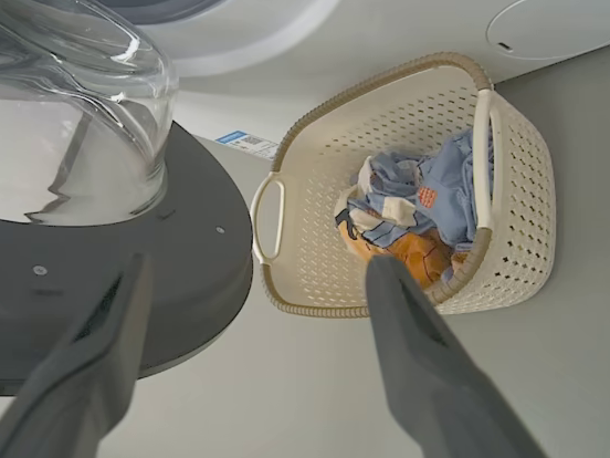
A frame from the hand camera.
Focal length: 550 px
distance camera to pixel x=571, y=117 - 50cm
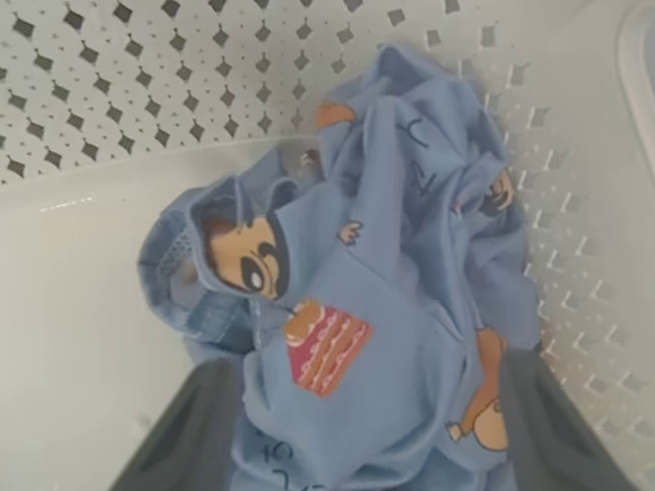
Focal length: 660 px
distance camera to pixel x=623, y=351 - 14cm
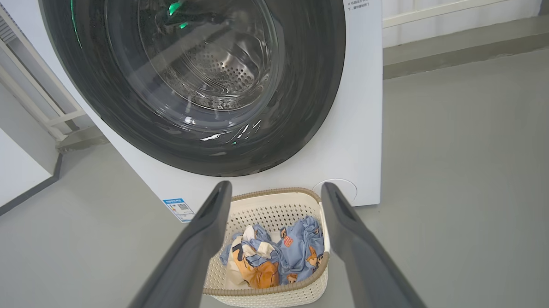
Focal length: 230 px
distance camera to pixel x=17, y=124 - 122cm
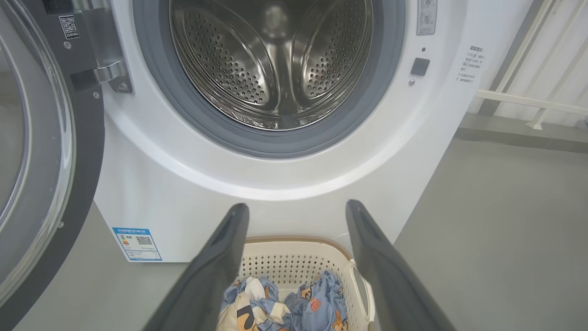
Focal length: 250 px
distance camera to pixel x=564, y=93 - 109cm
